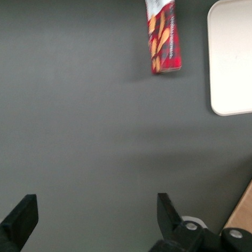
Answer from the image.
**Question:** From where the camera stands, is the red cookie box @ (x=163, y=35) or the tray @ (x=245, y=56) closer?
**Answer:** the red cookie box

**Question:** Give the depth of point (x=96, y=54) relative to the camera.
**Answer:** 51cm

**Question:** Which is farther away in this picture, point (x=134, y=188) or point (x=116, y=49)?
**Answer:** point (x=134, y=188)

